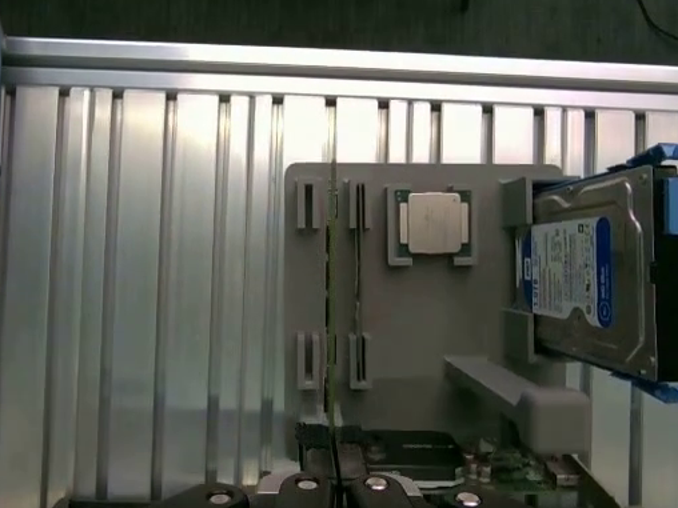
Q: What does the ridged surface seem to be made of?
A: It seems to be made of shiny metal, likely aluminium.
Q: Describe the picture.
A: A gripper's black fingers reach over a grey holder with a processor, thin upright boards and a hard drive, set on a ridged metal surface.
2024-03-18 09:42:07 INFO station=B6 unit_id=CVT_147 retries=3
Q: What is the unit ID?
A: It is CVT_147.
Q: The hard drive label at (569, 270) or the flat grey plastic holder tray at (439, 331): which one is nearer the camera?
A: the hard drive label
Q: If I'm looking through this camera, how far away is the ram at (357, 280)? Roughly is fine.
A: 38 cm
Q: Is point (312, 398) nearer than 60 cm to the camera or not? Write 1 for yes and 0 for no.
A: 1
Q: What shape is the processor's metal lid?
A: It is roughly square with rounded corners.
